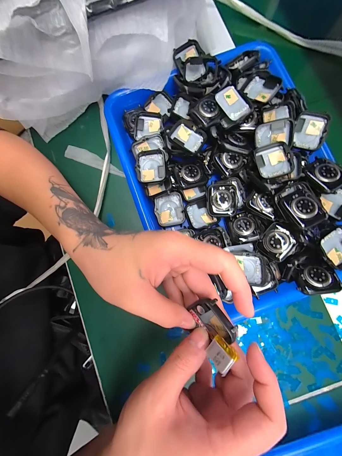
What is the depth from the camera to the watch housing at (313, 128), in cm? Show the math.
Edge pixels: (313, 112), (306, 151)
True size parallel to the image plane ≈ 4.8 cm
Size in pixels = sqrt((313 - 306)^2 + (151 - 112)^2) = 40 px
Focal length ≈ 190 px
Distance = focal length * true size / size in pixels = 190 * 4.8 / 40 = 22.8 cm
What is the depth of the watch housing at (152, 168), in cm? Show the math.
Edge pixels: (151, 150), (151, 183)
True size parallel to the image plane ≈ 4.3 cm
Size in pixels = 183 - 150 = 33 px
Distance = focal length * true size / size in pixels = 190 * 4.3 / 33 = 24.8 cm
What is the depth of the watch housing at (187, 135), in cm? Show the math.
Edge pixels: (173, 126), (202, 147)
True size parallel to the image plane ≈ 4.5 cm
Size in pixels = sqrt((202 - 173)^2 + (147 - 126)^2) = 36 px
Distance = focal length * true size / size in pixels = 190 * 4.5 / 36 = 23.8 cm
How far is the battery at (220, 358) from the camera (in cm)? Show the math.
Edge pixels: (208, 345), (232, 366)
True size parallel to the image plane ≈ 2.3 cm
Size in pixels = sqrt((232 - 208)^2 + (366 - 345)^2) = 32 px
Distance = focal length * true size / size in pixels = 190 * 2.3 / 32 = 13.7 cm
